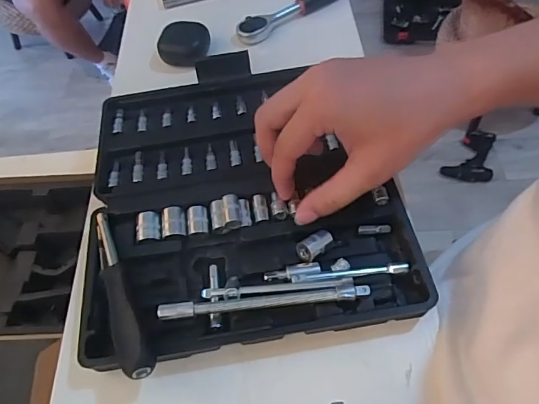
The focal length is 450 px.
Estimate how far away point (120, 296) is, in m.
0.28
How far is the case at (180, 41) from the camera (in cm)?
45.4
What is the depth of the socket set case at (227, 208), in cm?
34.3
